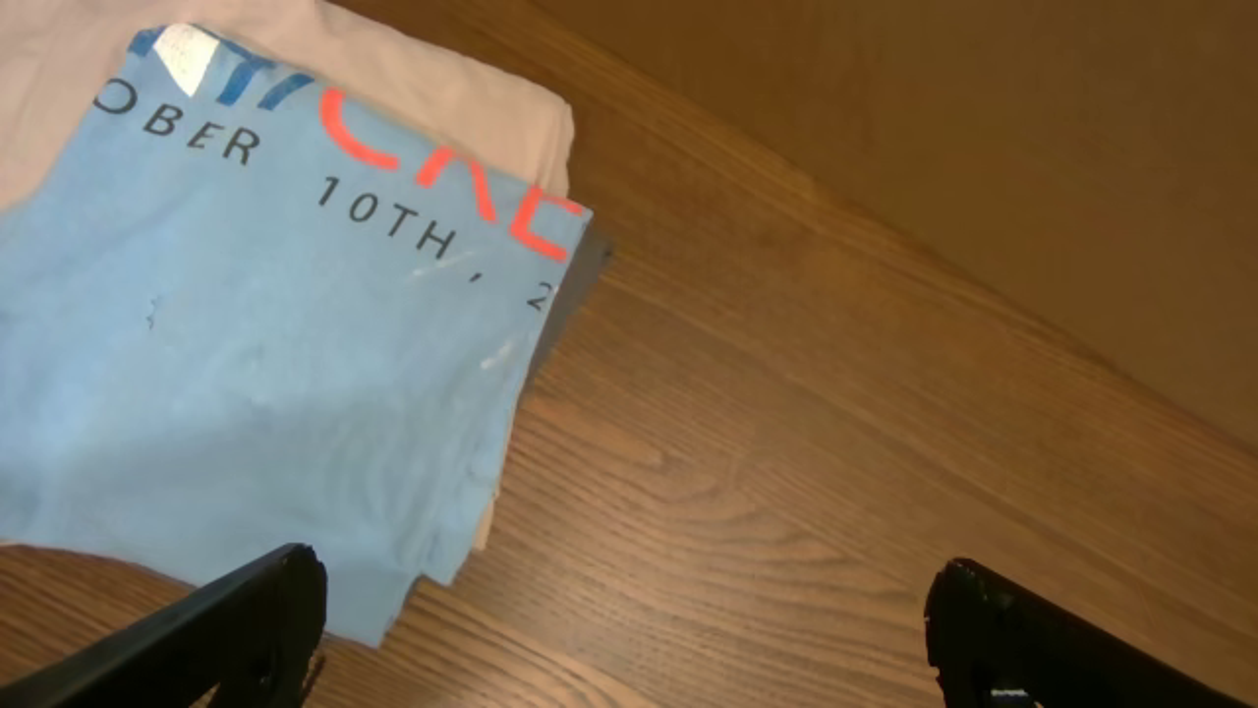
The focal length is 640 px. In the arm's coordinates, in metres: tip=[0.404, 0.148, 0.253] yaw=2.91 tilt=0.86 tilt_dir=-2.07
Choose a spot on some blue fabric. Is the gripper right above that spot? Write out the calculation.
Blue fabric: pixel (264, 364)
Where the gripper would land: (477, 592)
Offset right in the image ~ -0.102 m
Offset up in the image ~ 0.088 m
Image right, in the arm's axes = (cos(yaw), sin(yaw)) = (cos(2.91), sin(2.91)) = (-0.973, 0.230)
Image up, in the arm's axes = (-sin(yaw), cos(yaw)) = (-0.230, -0.973)
Move = offset right * image right + offset up * image up = -0.102 * (-0.973, 0.230) + 0.088 * (-0.230, -0.973) = (0.079, -0.109) m
Goal = tip + move = (0.404, 0.148) + (0.079, -0.109) = (0.483, 0.039) m
Distance to move = sqrt(0.079**2 + (-0.109)**2) = 0.135 m
Lined up (within 0.02 m)? 0.135 >= 0.02, so no
